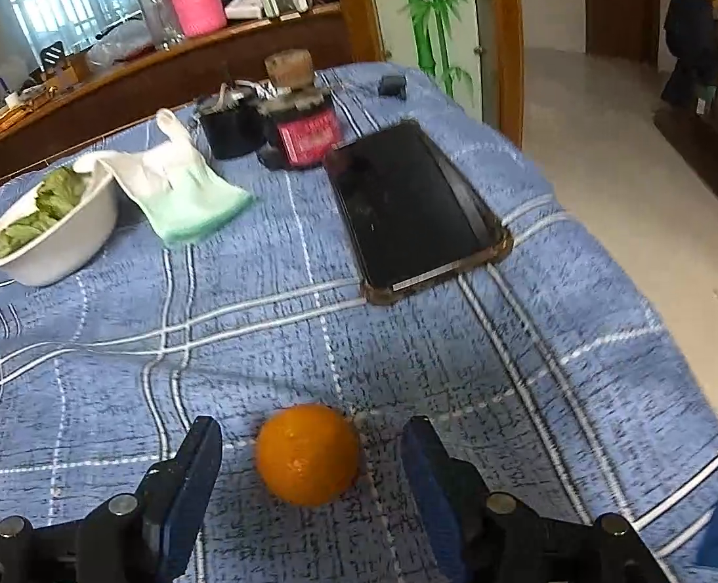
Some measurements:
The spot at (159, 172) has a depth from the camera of 10.3 inches.
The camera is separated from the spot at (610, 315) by 5.9 inches.
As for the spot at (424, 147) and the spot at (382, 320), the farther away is the spot at (424, 147).
